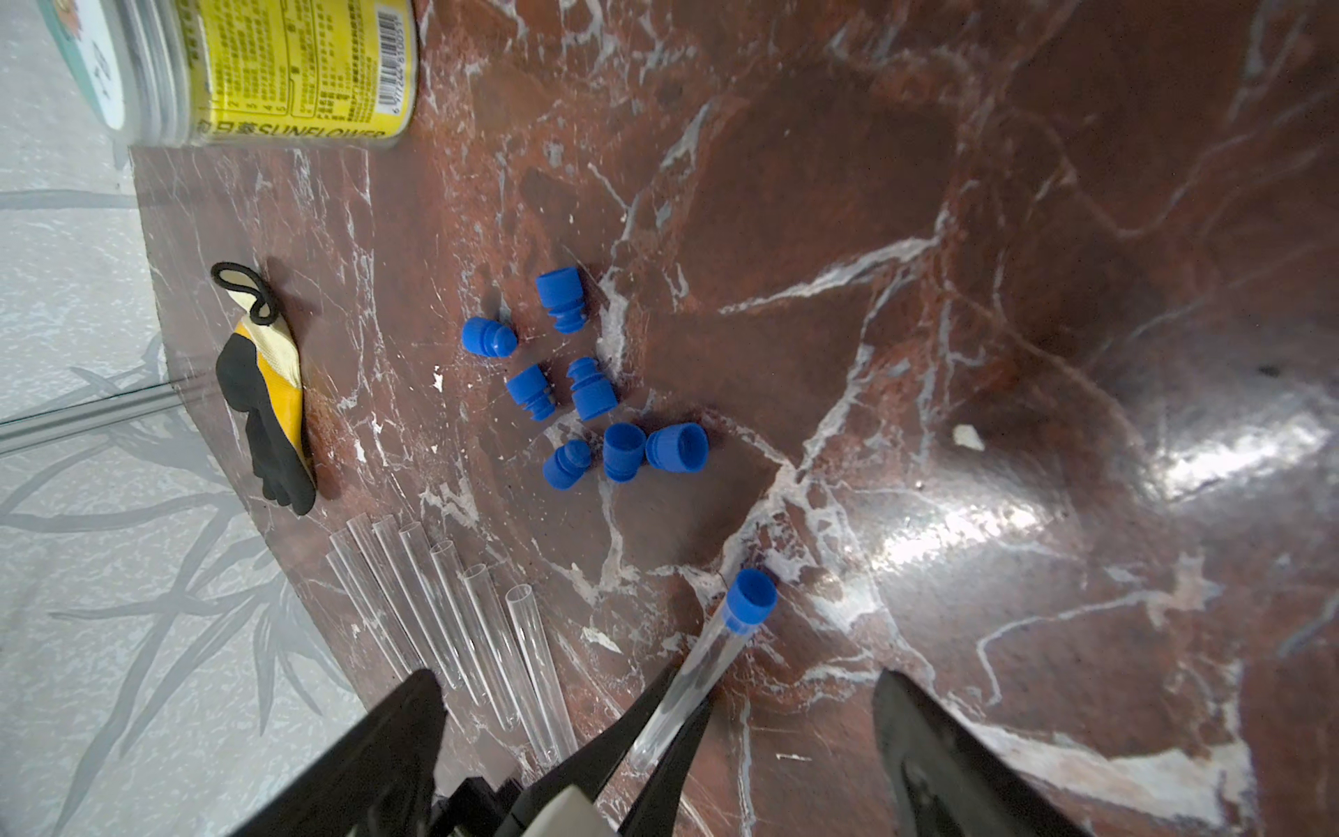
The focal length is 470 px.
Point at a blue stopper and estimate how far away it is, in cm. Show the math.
Location: (676, 446)
Opposite edges: (646, 447), (708, 447)
Span in the image = 708 − 646 = 62 px
Real span ≈ 2.1 cm
Distance = focal length × real span / span in the image = 470 × 2.1 / 62 = 15.9 cm
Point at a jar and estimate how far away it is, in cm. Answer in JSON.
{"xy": [188, 71], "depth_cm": 13.8}
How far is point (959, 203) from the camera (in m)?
0.10
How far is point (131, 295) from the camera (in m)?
0.59
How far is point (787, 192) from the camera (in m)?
0.12
